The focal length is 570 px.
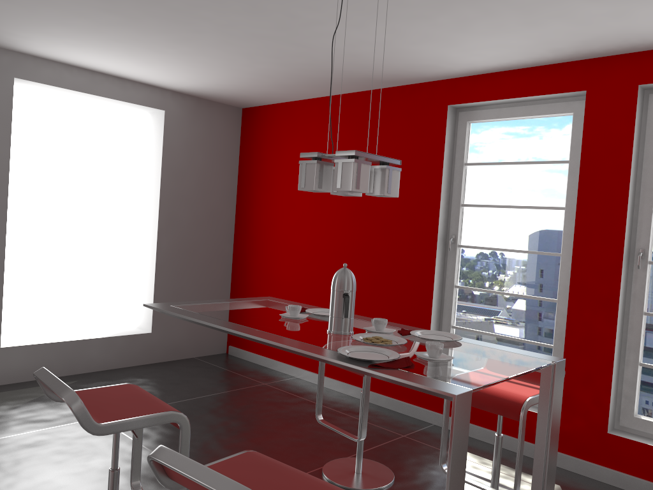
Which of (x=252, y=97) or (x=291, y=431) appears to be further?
(x=252, y=97)

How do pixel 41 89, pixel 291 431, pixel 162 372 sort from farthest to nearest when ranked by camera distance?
pixel 162 372 > pixel 41 89 > pixel 291 431

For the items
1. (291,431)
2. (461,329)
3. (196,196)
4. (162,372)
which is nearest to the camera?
(291,431)

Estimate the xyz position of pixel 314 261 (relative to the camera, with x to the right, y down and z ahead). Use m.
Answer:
(-0.11, 0.15, 5.18)

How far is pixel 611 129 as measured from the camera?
3.46 metres

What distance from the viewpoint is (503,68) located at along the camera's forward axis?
3899mm

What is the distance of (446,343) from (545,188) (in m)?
2.05

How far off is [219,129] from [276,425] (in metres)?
3.11

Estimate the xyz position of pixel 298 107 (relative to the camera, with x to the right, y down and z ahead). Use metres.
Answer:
(-0.26, -1.30, 5.36)

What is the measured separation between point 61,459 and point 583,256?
335 centimetres

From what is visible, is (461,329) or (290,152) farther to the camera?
(290,152)

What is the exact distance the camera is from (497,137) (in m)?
4.11

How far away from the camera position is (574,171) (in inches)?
146

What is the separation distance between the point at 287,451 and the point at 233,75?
293 cm

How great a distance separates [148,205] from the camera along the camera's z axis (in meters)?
5.47

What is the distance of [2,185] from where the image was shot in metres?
4.36

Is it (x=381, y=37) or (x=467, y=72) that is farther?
(x=467, y=72)

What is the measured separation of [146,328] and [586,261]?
3929 mm

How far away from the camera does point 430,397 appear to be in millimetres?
4304

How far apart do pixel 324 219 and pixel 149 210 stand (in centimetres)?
173

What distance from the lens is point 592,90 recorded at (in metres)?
3.55

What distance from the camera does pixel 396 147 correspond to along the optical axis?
4.57 m

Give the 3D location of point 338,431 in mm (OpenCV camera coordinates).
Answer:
(66, 1043, 3164)
